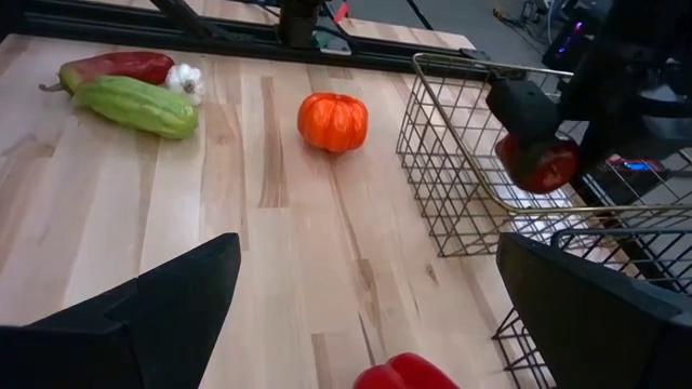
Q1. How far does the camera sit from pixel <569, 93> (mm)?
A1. About 324mm from the camera.

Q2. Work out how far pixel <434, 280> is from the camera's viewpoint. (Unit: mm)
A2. Estimated at 342mm.

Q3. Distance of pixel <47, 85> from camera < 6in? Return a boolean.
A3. false

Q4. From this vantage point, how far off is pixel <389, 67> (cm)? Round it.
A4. I'd say 59cm.

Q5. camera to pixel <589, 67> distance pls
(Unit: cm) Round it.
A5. About 30cm.

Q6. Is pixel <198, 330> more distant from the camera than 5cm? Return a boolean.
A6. true

